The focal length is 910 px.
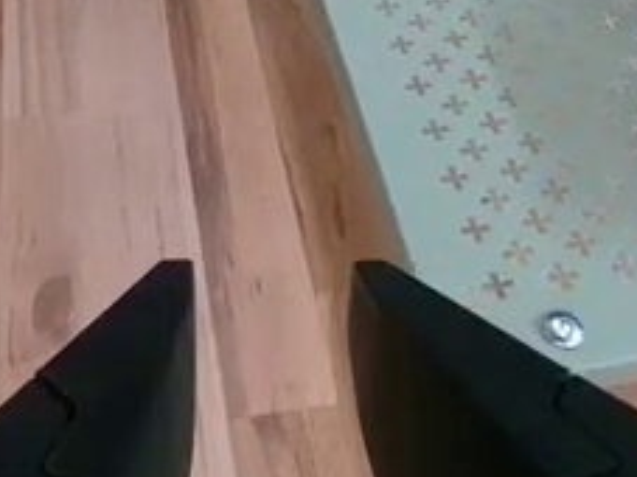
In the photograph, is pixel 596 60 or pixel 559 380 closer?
pixel 559 380

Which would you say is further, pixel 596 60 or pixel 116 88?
pixel 116 88

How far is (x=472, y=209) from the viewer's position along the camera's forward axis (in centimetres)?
23.5

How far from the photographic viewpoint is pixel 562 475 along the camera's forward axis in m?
0.063

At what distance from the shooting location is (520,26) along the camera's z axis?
27.2 centimetres

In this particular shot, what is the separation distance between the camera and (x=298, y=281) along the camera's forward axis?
39.5 cm

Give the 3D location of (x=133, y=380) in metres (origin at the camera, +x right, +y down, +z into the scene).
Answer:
(-0.015, 0.011, 0.073)

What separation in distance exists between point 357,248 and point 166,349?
327mm

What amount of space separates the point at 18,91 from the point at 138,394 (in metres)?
0.403

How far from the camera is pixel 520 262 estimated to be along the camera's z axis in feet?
0.749

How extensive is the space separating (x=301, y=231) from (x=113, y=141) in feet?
0.333

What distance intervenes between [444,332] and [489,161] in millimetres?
164

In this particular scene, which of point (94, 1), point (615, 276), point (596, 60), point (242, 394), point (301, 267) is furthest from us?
point (94, 1)

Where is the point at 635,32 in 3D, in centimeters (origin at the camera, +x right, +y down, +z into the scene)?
(9.2, -6.1, 27.4)

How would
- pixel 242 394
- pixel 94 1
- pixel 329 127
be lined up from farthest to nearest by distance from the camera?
pixel 94 1
pixel 329 127
pixel 242 394

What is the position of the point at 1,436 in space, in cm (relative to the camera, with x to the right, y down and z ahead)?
(-2.3, 1.4, 6.4)

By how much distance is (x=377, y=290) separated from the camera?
9.7 centimetres

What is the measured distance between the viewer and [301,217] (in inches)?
16.24

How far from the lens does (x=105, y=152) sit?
0.423m

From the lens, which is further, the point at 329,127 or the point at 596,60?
the point at 329,127

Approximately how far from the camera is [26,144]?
421mm

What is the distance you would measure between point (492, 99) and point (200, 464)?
18.0 cm

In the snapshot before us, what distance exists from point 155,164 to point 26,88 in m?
0.084
